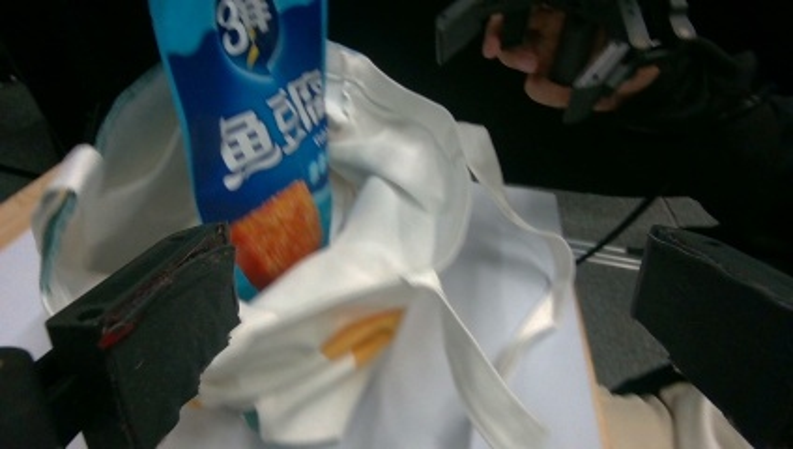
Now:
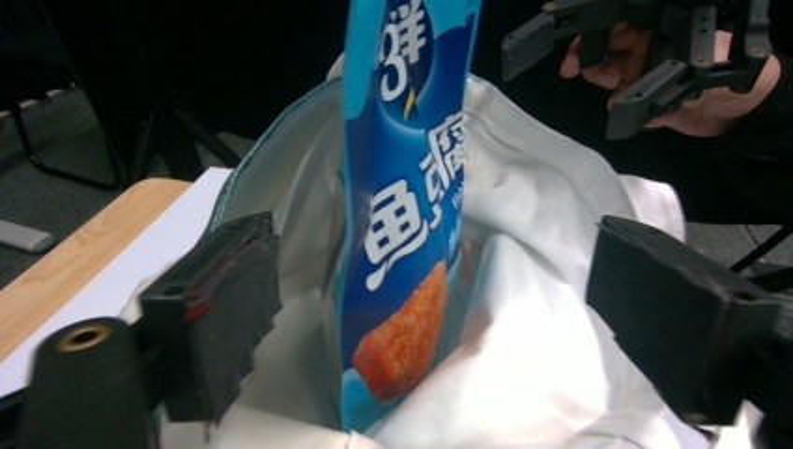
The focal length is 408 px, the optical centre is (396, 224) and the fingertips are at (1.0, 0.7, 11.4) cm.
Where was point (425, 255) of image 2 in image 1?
[283, 173]
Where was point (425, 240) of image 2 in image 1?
[280, 161]
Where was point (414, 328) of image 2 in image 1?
[279, 230]
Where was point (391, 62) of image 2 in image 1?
[234, 27]
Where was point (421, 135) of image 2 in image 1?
[269, 81]
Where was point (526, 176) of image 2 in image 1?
[397, 131]
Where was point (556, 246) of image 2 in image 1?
[418, 185]
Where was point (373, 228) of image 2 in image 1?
[228, 144]
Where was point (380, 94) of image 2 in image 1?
[224, 48]
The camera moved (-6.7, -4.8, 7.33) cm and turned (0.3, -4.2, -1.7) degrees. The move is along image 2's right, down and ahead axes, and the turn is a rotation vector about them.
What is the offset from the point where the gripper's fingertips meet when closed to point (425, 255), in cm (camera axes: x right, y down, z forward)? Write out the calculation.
In image 1: (283, 173)
Lens distortion: small
Without the rotation = (283, 173) rotated by (-0.3, 4.2, 1.7) degrees = (316, 173)
Shift in x = 316 - 425 = -109 px
Pixels from centre = 316 - 396 = -80 px
Depth = (focal length * move right - pixels from centre * move ahead) / shift = (408 * (-6.7) - (-80) * 7.33) / (-109) = (-2733.6 - (-586.4)) / (-109) = -2147.2 / (-109) = 19.7 cm
Right of the camera = (x - centre x) * depth / focal length = (425 - 396) * 19.7 / 408 = 1.4 cm
Down from the camera = (y - centre y) * depth / focal length = (255 - 224) * 19.7 / 408 = 1.5 cm
From the fingertips = (right, down, depth) - fingertips = (1.4, 1.5, 19.7) - (1.0, 0.7, 11.4) = (0.4, 0.8, 8.3) cm
Would the fingertips close on that exact spot? no
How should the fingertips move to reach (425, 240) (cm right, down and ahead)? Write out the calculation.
In image 1: (280, 161)
Lens distortion: small
Without the rotation = (280, 161) rotated by (-0.3, 4.2, 1.7) degrees = (314, 161)
Shift in x = 314 - 425 = -111 px
Pixels from centre = 314 - 396 = -82 px
Depth = (focal length * move right - pixels from centre * move ahead) / shift = (408 * (-6.7) - (-82) * 7.33) / (-111) = (-2733.6 - (-601.06)) / (-111) = -2132.54 / (-111) = 19.2 cm
Right of the camera = (x - centre x) * depth / focal length = (425 - 396) * 19.2 / 408 = 1.4 cm
Down from the camera = (y - centre y) * depth / focal length = (240 - 224) * 19.2 / 408 = 0.8 cm
From the fingertips = (right, down, depth) - fingertips = (1.4, 0.8, 19.2) - (1.0, 0.7, 11.4) = (0.4, 0.1, 7.8) cm
Would the fingertips close on that exact spot? no
